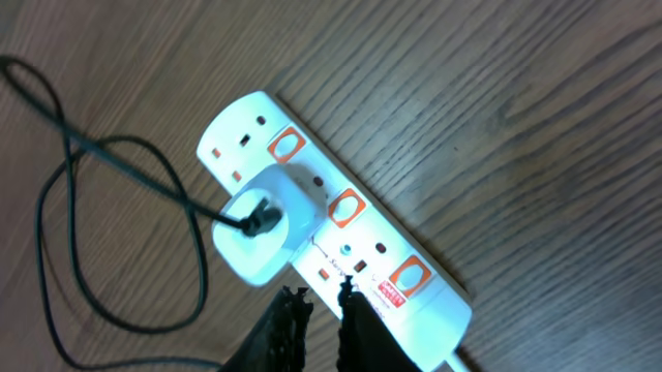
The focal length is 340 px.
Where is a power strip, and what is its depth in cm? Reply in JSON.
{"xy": [362, 246], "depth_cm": 20.0}
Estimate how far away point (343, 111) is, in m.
0.222
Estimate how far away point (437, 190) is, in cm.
20.7
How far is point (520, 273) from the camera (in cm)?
19.5
